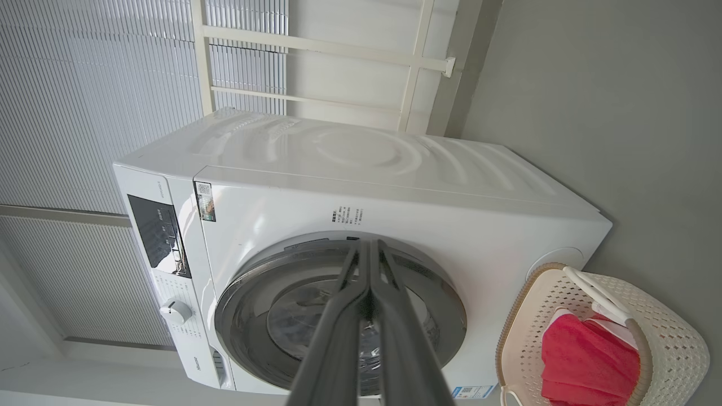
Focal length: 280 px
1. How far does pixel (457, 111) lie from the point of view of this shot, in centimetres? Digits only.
116
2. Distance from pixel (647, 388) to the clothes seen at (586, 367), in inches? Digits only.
5
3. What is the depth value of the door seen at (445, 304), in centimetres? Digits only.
50
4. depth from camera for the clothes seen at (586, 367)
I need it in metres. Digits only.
0.41
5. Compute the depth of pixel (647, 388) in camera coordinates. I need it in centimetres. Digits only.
29
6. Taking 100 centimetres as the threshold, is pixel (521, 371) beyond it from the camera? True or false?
false
